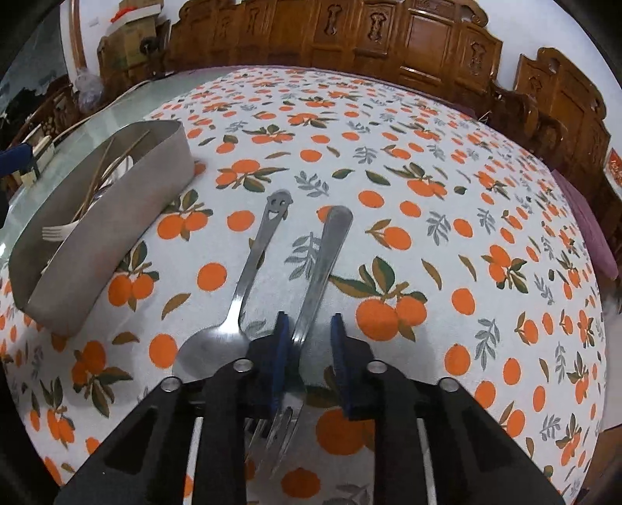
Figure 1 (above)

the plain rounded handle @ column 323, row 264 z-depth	0.15 m.
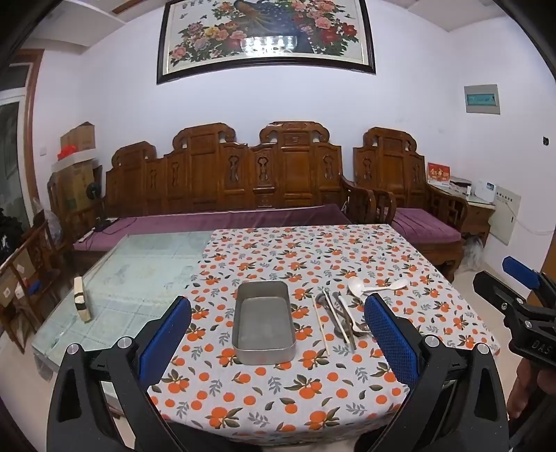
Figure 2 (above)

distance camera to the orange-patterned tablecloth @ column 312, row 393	0.31 m.
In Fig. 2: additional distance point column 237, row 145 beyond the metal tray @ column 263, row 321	1.02 m.
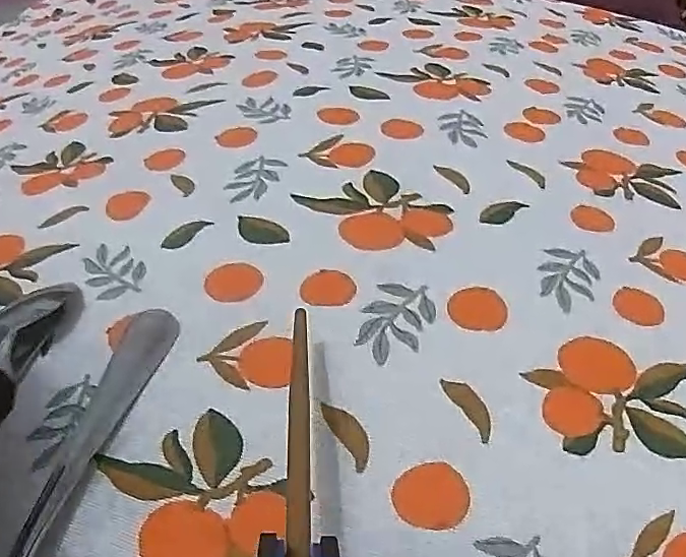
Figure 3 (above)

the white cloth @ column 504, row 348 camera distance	0.20 m.
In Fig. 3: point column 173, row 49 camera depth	0.43 m.
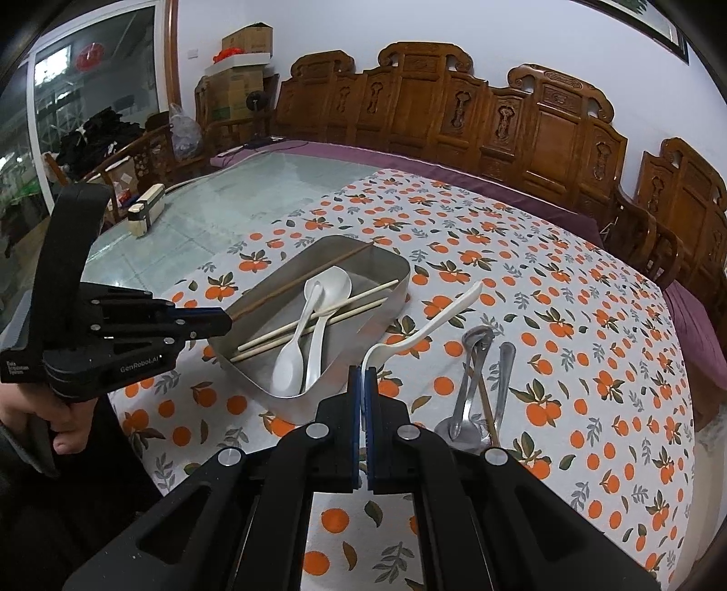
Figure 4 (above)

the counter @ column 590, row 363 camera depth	0.27 m.
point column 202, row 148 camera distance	1.44 m.
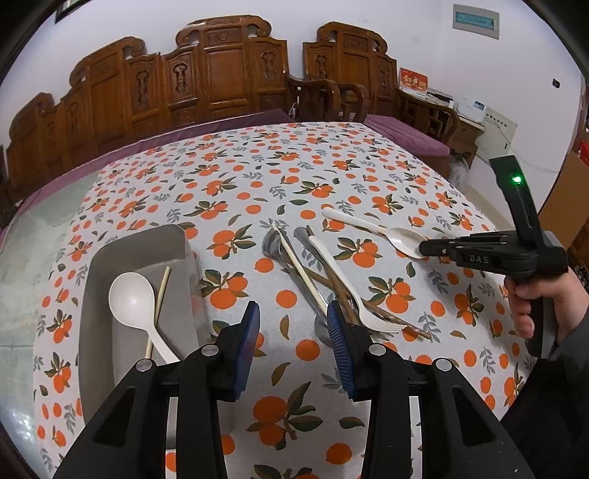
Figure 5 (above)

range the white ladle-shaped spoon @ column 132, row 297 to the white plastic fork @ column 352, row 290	0.23 m.
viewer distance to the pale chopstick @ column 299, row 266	0.24 m.
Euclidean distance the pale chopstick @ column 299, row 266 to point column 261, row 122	0.96 m.
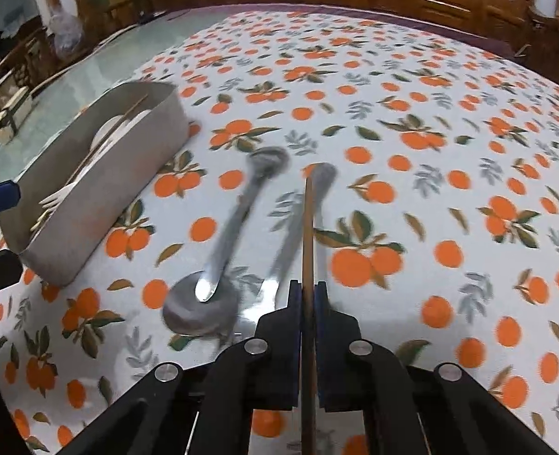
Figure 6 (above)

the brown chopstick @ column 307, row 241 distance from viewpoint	0.15 m.
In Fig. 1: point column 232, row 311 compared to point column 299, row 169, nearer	Point column 232, row 311.
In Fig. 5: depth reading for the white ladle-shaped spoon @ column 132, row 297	0.19 m.
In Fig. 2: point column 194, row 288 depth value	0.59 m.
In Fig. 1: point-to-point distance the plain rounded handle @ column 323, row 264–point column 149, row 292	0.12 m.
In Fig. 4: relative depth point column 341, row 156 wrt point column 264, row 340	0.94 m.
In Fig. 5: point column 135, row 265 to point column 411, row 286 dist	0.33 m.
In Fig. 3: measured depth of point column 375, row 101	0.34 m.
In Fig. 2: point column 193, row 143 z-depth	1.47 m.
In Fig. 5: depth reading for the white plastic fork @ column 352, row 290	0.22 m.
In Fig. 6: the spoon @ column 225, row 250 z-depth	0.19 m.
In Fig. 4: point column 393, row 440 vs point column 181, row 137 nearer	Point column 393, row 440.
